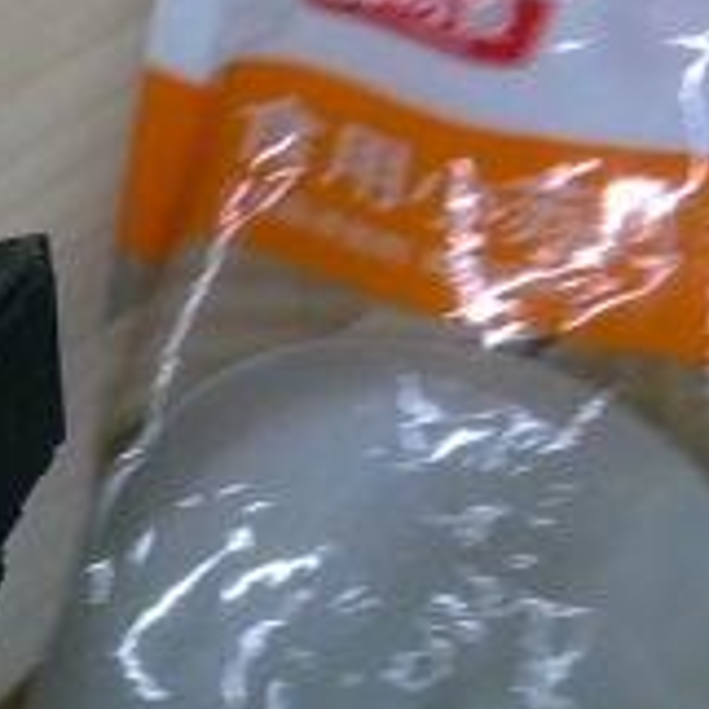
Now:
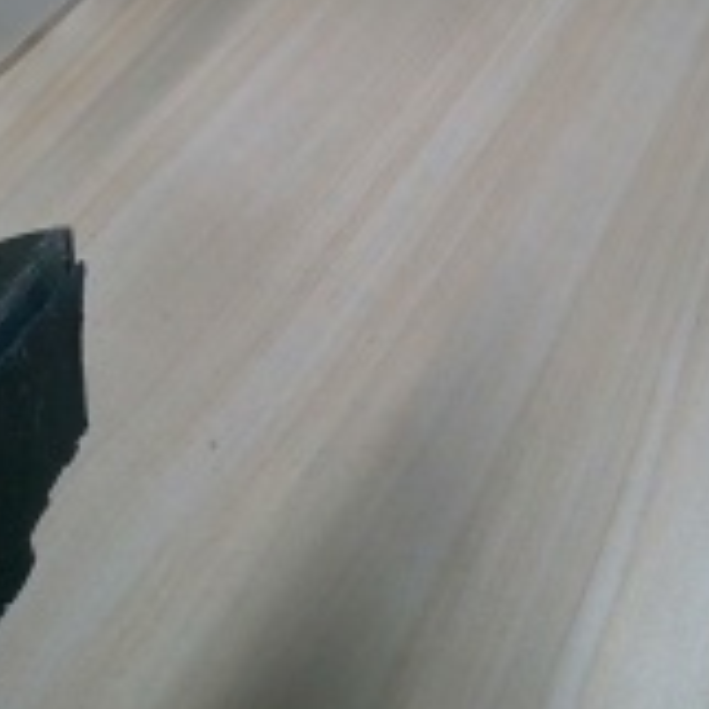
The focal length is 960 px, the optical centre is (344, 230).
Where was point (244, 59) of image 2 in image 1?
out of view
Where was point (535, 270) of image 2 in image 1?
out of view
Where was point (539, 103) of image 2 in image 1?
out of view
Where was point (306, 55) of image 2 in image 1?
out of view
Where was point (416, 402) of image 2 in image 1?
out of view
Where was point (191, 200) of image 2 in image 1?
out of view
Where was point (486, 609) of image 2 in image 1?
out of view
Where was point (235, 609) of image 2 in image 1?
out of view
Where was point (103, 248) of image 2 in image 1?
out of view
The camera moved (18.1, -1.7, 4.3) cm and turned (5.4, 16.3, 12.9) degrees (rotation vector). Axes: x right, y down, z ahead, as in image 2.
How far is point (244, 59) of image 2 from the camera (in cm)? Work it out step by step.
Match in image 1: out of view, so can't triangulate
Depth by eye ≈ 20.9 cm
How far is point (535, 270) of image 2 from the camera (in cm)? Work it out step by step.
Match in image 1: out of view, so can't triangulate
Depth by eye ≈ 18.8 cm
